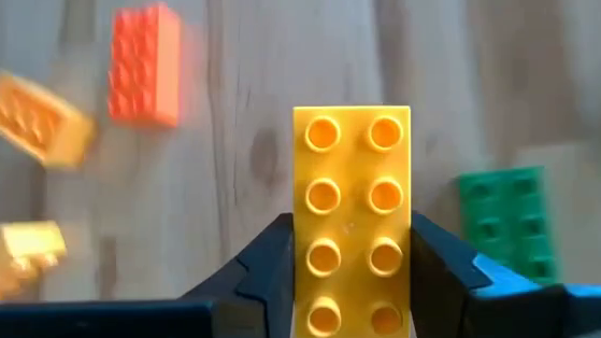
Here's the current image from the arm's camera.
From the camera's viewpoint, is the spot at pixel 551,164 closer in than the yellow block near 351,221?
No
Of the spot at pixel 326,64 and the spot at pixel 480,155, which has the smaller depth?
The spot at pixel 480,155
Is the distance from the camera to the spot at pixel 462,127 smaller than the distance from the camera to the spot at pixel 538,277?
No
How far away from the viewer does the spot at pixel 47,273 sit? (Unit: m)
~0.226 m
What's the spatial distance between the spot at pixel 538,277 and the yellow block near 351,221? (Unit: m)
~0.095 m
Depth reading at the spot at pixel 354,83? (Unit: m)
~0.183 m
